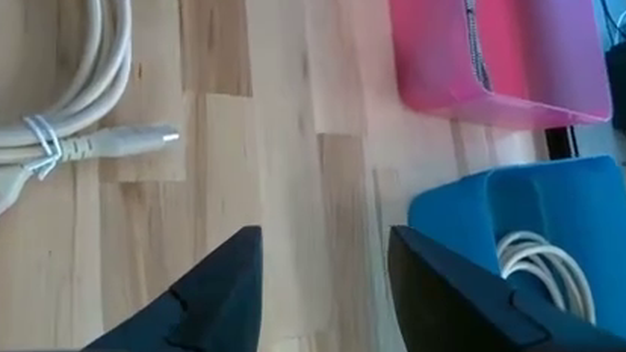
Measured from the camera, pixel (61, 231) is 21cm away.
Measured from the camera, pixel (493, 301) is 7cm away.
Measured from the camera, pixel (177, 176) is 25cm away.
